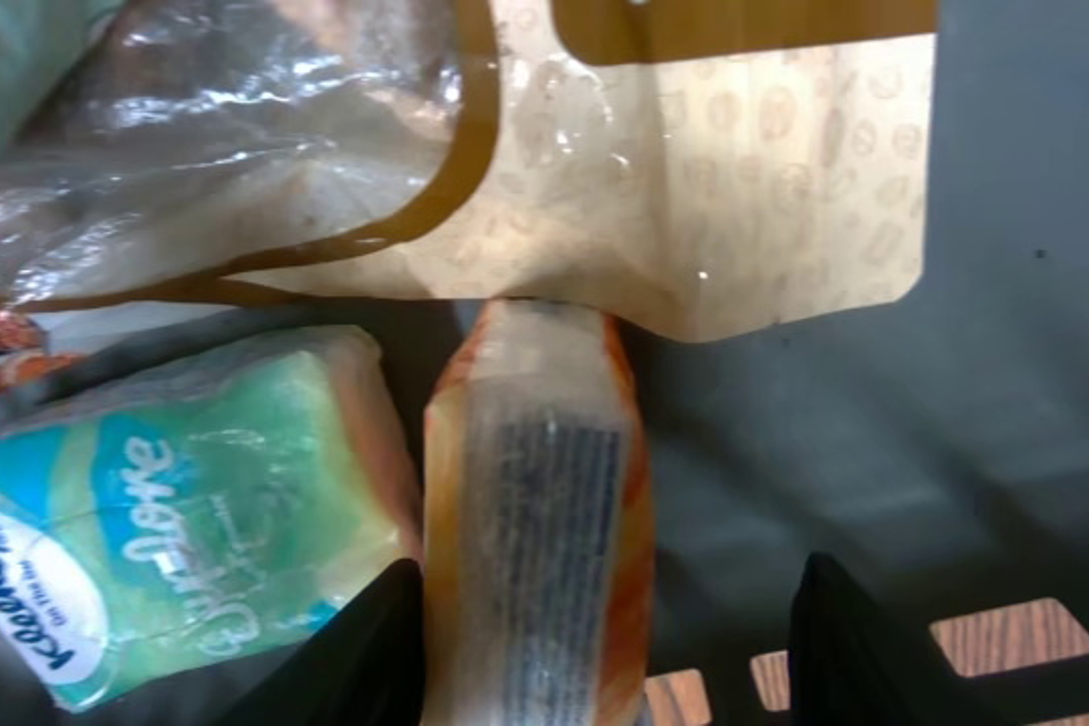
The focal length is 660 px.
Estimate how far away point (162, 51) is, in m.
0.083
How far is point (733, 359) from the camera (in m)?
0.130
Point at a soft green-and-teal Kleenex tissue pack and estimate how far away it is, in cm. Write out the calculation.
Pixel: (172, 523)
Edge pixels: (138, 376), (228, 658)
Apparent span = sqrt((228 - 138)^2 + (658 - 376)^2) = 296 px
Physical span: about 5.1 cm
Distance = focal length * physical span / apparent span = 660 * 5.1 / 296 = 11.4 cm
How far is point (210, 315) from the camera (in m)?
0.124
